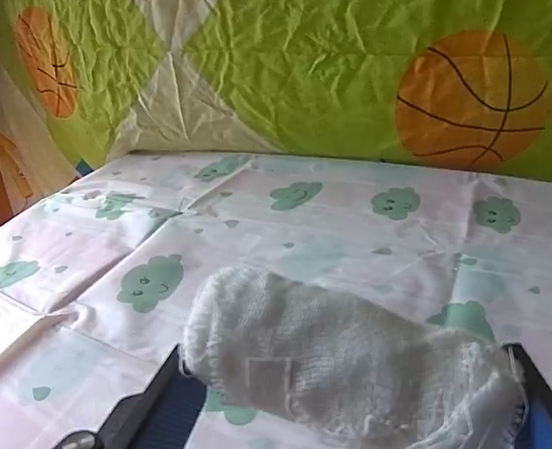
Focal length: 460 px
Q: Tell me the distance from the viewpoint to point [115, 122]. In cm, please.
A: 57.0 cm
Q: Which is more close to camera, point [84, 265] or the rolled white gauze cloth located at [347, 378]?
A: The rolled white gauze cloth located at [347, 378]
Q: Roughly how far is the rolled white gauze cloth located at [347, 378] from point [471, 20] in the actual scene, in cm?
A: 35.8 cm
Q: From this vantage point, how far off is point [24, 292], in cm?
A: 32.2 cm
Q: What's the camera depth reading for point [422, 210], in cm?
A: 38.1 cm
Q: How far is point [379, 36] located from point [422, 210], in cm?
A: 16.3 cm
